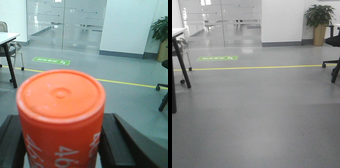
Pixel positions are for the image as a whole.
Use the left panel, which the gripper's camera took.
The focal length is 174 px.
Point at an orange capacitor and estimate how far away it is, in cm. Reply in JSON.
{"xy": [61, 119], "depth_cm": 7.0}
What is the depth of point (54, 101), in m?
0.078
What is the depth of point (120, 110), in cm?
201.2
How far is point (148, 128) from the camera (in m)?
1.742
